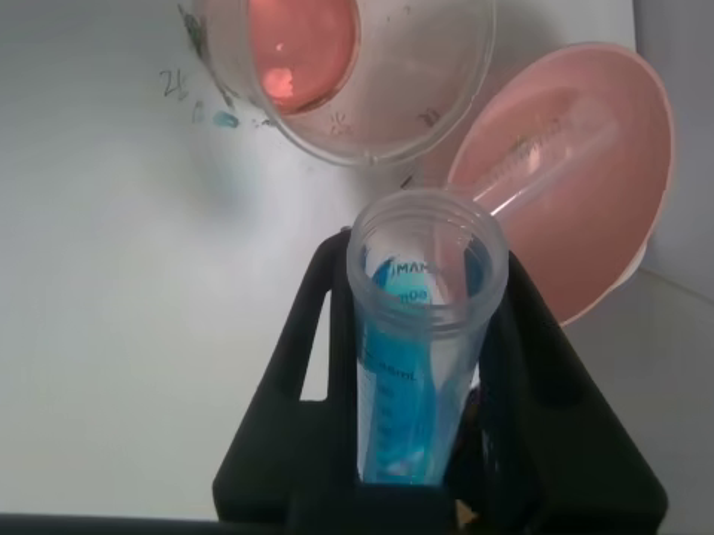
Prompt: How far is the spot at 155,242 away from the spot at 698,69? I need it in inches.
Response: 13 inches

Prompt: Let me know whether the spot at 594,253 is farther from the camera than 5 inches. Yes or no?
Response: Yes

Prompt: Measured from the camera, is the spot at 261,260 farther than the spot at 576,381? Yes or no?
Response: Yes

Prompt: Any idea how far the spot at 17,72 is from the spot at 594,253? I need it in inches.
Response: 12 inches

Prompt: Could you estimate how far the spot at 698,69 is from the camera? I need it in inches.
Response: 11 inches

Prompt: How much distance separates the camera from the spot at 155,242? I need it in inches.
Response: 9 inches

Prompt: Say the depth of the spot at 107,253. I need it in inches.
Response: 9 inches

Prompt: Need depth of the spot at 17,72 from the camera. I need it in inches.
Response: 8 inches

